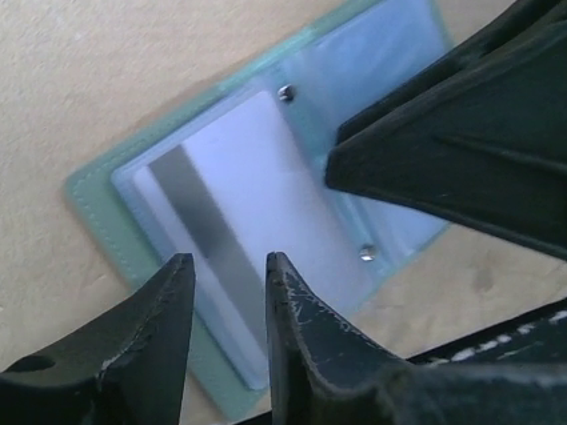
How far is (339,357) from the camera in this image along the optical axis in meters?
0.077

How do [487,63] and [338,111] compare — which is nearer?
[487,63]

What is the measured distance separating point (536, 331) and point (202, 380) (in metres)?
0.175

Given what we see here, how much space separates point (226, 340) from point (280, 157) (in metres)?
0.067

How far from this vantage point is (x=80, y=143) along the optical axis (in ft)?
0.502

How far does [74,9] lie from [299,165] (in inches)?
3.53

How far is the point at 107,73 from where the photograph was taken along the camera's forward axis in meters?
0.154

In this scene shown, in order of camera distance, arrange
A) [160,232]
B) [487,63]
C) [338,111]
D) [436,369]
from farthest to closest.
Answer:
[338,111], [160,232], [487,63], [436,369]

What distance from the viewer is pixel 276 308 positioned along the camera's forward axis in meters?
0.103

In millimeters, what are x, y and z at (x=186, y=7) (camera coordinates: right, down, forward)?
(-32, -67, 163)

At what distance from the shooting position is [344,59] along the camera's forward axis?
19.3 centimetres

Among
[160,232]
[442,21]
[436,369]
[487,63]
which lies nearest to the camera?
[436,369]

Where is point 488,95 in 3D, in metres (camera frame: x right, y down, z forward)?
(0.056, -0.032, 0.141)

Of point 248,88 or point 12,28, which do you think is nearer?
point 12,28

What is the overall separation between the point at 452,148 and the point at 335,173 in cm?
3.6

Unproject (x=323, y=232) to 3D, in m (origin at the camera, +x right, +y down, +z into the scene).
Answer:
(0.015, 0.007, 0.196)

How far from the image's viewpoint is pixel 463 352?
24.3cm

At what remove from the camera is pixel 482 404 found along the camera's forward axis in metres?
0.033

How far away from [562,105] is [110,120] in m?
0.128

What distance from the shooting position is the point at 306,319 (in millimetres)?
95

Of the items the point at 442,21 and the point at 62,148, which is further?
the point at 442,21

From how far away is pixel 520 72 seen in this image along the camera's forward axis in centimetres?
13.6
